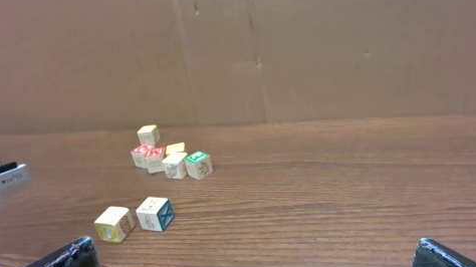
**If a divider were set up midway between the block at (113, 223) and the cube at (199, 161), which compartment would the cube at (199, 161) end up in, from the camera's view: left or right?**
right

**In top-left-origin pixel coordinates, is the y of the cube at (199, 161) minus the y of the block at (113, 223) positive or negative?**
negative

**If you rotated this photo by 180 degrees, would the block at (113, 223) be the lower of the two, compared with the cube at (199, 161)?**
no

